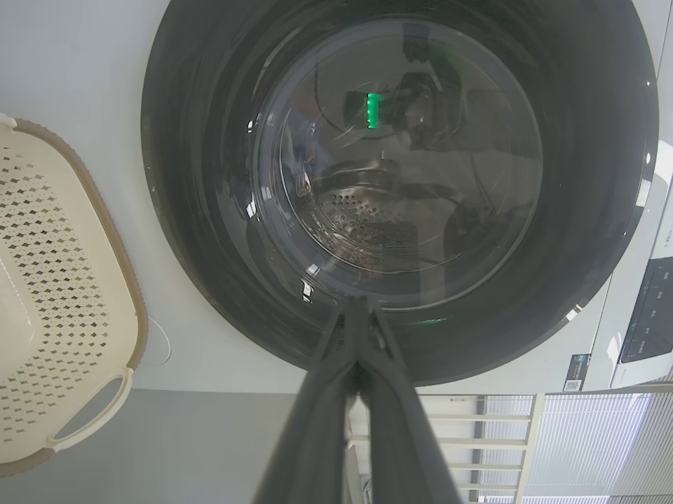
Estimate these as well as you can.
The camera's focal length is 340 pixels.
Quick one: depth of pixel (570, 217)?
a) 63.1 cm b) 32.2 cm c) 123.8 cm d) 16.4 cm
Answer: b) 32.2 cm
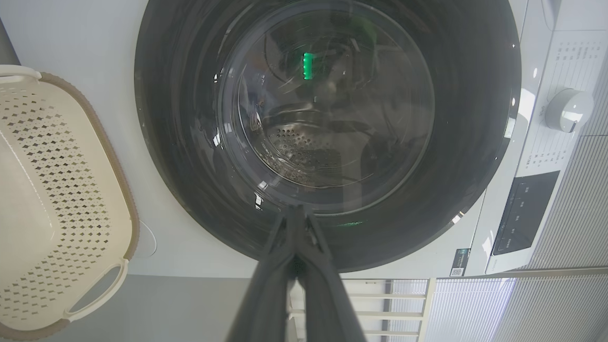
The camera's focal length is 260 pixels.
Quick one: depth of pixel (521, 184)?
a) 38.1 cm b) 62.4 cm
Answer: a) 38.1 cm
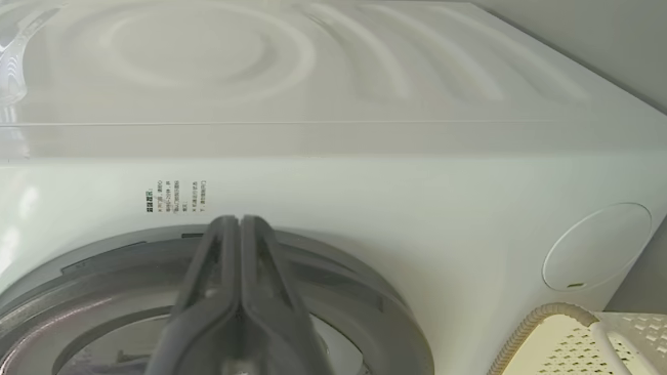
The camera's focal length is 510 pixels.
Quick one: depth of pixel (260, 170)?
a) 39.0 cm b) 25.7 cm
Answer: a) 39.0 cm
